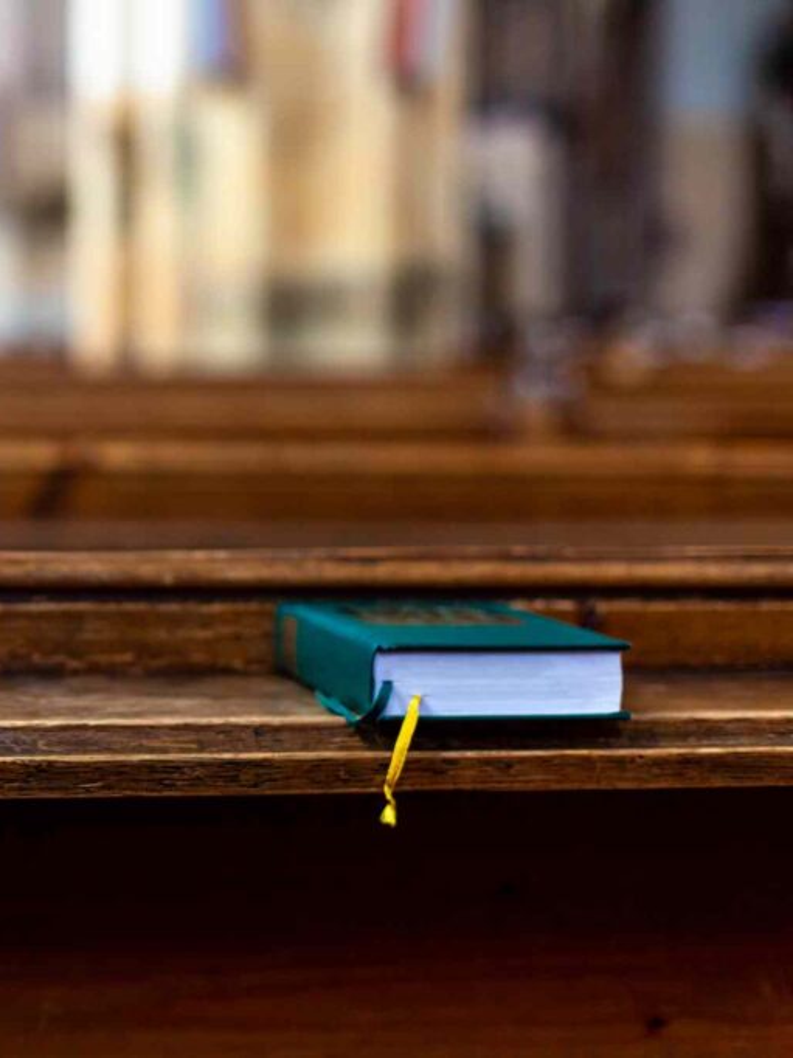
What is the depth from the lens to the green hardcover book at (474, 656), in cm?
183.7
